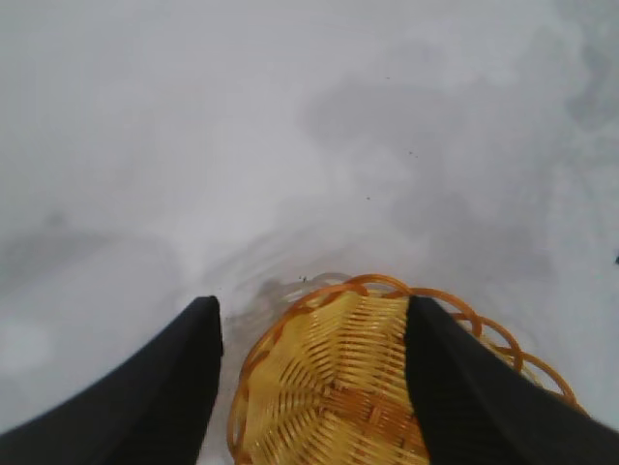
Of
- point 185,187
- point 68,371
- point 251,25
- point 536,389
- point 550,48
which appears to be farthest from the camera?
point 550,48

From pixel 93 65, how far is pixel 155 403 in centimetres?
22.7

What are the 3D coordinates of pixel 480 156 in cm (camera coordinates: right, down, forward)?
(9.9, -3.8, 30.1)

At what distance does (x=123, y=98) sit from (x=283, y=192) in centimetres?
9.5

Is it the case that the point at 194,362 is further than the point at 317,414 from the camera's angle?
No

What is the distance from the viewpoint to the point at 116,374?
8.6 centimetres

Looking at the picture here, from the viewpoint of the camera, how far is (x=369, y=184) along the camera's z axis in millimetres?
286

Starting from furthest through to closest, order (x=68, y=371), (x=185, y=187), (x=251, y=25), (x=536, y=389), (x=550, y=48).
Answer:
(x=550, y=48), (x=251, y=25), (x=185, y=187), (x=68, y=371), (x=536, y=389)

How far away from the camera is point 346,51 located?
0.968 feet

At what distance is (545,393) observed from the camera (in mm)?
80

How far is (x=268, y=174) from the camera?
27.2cm

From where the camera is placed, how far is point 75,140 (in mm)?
248

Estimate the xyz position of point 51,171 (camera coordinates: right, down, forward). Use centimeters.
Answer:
(-12.8, -2.3, 24.3)

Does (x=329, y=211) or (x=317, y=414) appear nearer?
(x=317, y=414)

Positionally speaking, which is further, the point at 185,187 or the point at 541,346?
the point at 541,346

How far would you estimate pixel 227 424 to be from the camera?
0.719 ft

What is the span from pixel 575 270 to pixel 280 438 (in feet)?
0.658

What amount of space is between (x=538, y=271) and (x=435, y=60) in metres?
0.141

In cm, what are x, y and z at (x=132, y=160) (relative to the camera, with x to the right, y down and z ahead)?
(-9.3, -3.0, 25.4)

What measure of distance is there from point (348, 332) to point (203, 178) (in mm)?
108

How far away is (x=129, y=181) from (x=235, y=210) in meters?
0.055

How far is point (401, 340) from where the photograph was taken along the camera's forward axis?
0.812 feet

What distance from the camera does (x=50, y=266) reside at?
0.237m
